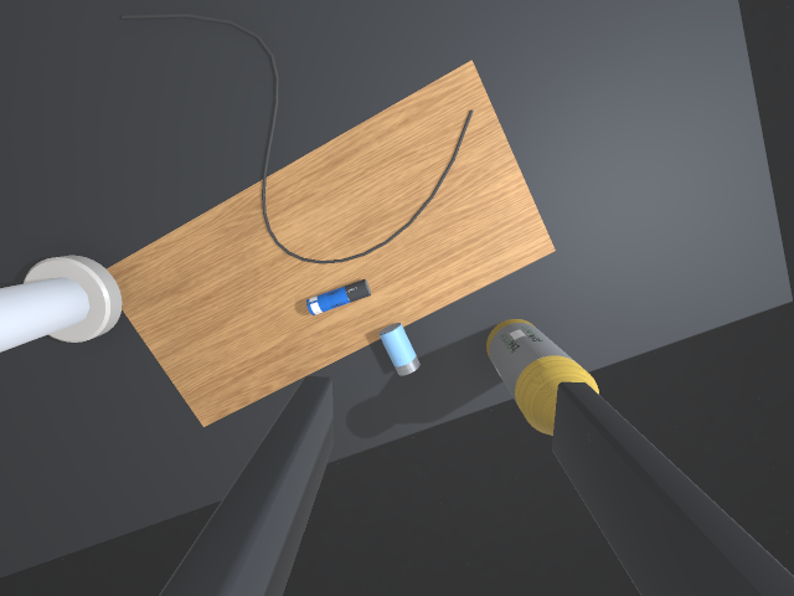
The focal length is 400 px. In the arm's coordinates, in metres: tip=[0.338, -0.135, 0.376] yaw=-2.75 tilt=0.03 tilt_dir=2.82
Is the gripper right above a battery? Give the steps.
Battery: at (339, 297)
Spot straight below the gripper: (411, 263)
Gap right in the picture ≈ -0.073 m
Gap up in the picture ≈ -0.033 m
Picture right, in the arm's axes = (cos(yaw), sin(yaw)) = (cos(-2.75), sin(-2.75)) = (-0.924, -0.382)
Picture up, in the arm's axes = (-sin(yaw), cos(yaw)) = (0.382, -0.924)
Move = gap right × picture right + gap up × picture up = -0.073 × (-0.924, -0.382) + (-0.033) × (0.382, -0.924) = (0.055, 0.058) m
New position = tip + move = (0.338, -0.135) + (0.055, 0.058) = (0.393, -0.077) m
Length of the move = √(0.055² + 0.058²) = 0.080 m
Lined up (within 0.02 m)? 0.080 ≥ 0.02, so no
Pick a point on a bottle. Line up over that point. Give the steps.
Bottle: at (532, 370)
Spot straight below the gripper: (411, 263)
Gap right in the picture ≈ 0.093 m
Gap up in the picture ≈ -0.066 m
Picture right, in the arm's axes = (cos(yaw), sin(yaw)) = (cos(-2.75), sin(-2.75)) = (-0.924, -0.382)
Picture up, in the arm's axes = (-sin(yaw), cos(yaw)) = (0.382, -0.924)
Move = gap right × picture right + gap up × picture up = 0.093 × (-0.924, -0.382) + (-0.066) × (0.382, -0.924) = (-0.111, 0.025) m
New position = tip + move = (0.338, -0.135) + (-0.111, 0.025) = (0.227, -0.110) m
Length of the move = √((-0.111)² + 0.025²) = 0.114 m
Lined up already (within 0.02 m)? 0.114 ≥ 0.02, so no
